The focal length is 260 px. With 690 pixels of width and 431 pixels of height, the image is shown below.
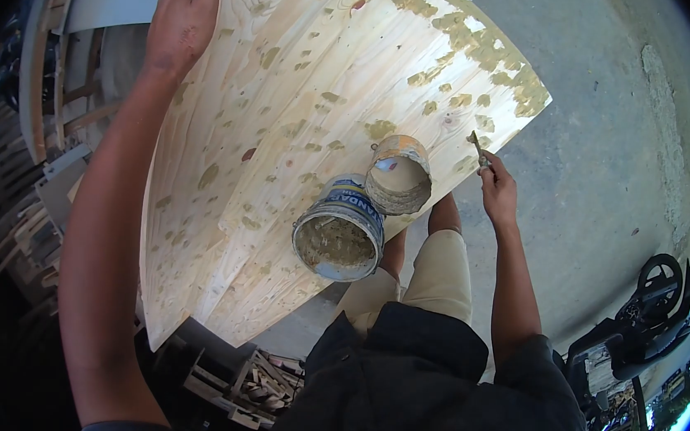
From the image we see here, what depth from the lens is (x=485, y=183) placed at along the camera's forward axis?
0.390 metres

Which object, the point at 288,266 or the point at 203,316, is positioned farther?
the point at 203,316

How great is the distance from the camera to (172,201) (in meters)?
0.343

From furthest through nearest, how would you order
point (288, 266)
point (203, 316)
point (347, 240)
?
point (203, 316) → point (288, 266) → point (347, 240)

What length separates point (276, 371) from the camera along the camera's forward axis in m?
2.433

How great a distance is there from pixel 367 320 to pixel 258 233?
0.471 meters

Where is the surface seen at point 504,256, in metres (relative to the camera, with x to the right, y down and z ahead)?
(0.262, 0.066, 0.361)

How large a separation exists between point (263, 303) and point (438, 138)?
0.922 metres

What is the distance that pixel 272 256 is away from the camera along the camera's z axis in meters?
0.834

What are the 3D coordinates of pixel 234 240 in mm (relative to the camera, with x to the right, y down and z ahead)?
(-386, 86, 837)

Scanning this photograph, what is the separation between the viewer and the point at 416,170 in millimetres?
548

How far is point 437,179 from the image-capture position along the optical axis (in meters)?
0.575

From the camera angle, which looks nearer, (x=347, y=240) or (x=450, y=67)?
(x=450, y=67)

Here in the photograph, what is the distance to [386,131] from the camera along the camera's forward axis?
0.534 metres

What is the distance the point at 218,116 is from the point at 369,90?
1.069 ft

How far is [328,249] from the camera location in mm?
613

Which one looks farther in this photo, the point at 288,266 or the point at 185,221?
the point at 288,266

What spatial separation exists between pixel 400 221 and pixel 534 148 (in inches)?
30.34

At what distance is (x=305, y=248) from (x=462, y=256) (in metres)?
0.365

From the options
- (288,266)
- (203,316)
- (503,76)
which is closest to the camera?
(503,76)

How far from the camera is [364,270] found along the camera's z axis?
0.533m

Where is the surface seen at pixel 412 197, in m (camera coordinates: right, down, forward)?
(0.143, -0.039, 0.529)

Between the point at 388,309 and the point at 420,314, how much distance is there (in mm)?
64
